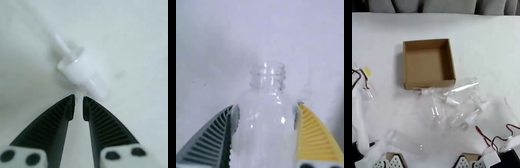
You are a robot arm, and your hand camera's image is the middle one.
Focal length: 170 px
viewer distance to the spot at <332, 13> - 238 mm
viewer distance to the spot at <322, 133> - 99 mm
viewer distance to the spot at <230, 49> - 206 mm
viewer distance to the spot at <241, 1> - 221 mm
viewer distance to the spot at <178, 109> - 183 mm
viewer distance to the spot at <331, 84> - 215 mm
